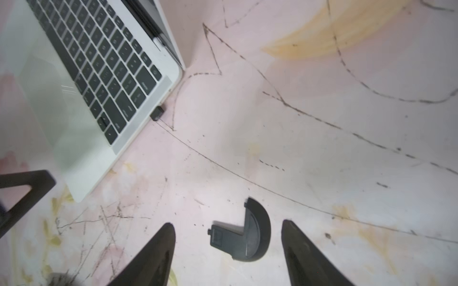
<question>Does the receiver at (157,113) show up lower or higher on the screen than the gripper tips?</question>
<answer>Higher</answer>
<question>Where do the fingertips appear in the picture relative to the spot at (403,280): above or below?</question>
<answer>Above</answer>
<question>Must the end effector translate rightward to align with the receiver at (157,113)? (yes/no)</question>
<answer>No</answer>
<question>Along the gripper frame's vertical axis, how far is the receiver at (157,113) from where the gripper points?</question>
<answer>Up 37 mm</answer>
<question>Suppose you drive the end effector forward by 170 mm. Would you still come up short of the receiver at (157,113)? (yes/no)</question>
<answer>No</answer>
